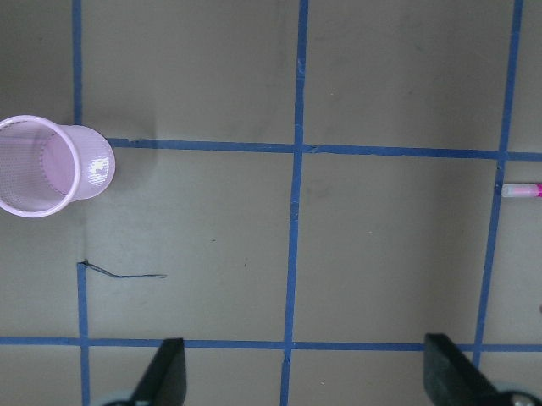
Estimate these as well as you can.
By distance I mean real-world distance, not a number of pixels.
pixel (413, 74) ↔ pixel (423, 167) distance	4.2 inches
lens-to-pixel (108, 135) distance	17.3 inches
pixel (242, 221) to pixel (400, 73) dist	9.6 inches
